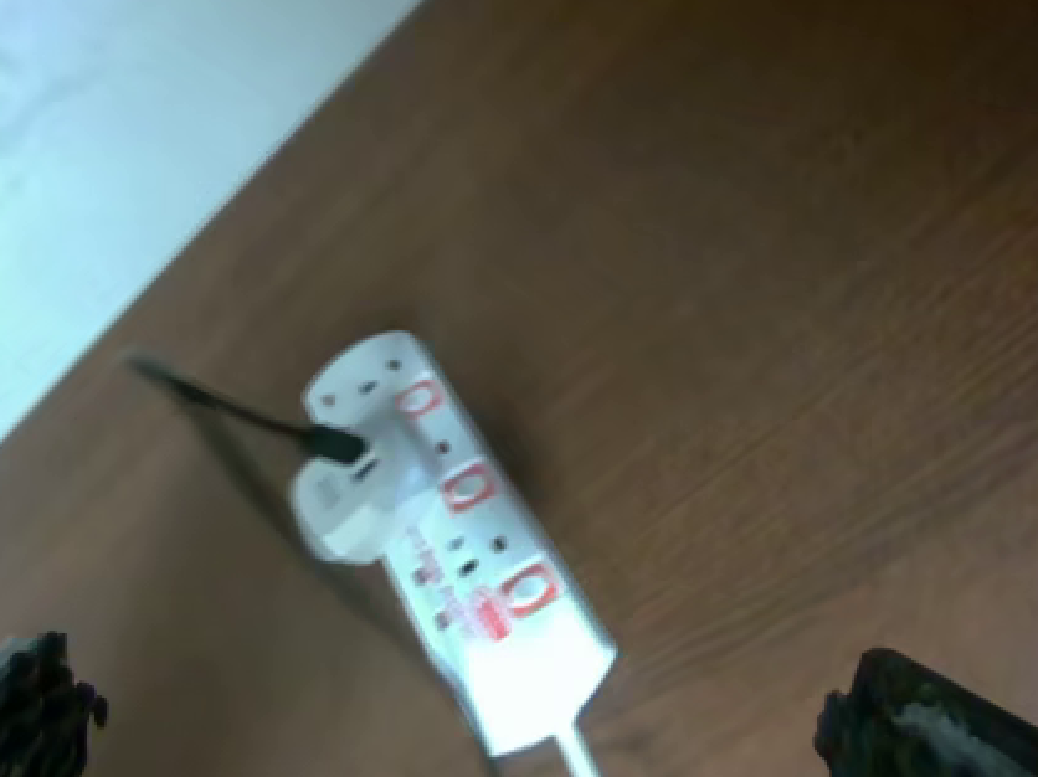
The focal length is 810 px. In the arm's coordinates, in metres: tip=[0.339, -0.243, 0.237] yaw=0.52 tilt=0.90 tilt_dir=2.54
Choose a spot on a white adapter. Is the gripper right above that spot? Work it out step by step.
White adapter: pixel (415, 510)
Spot straight below the gripper: (787, 684)
Error right in the picture ≈ -0.144 m
Error up in the picture ≈ 0.072 m
Picture right, in the arm's axes = (cos(yaw), sin(yaw)) = (cos(0.52), sin(0.52)) = (0.868, 0.497)
Picture up, in the arm's axes = (-sin(yaw), cos(yaw)) = (-0.497, 0.868)
Move = error right * picture right + error up * picture up = -0.144 * (0.868, 0.497) + 0.072 * (-0.497, 0.868) = (-0.161, -0.009) m
Target = tip + move = (0.339, -0.243) + (-0.161, -0.009) = (0.178, -0.252) m
Distance to move = sqrt((-0.161)^2 + (-0.009)^2) = 0.161 m
Lined up (within 0.02 m)? 0.161 >= 0.02, so no
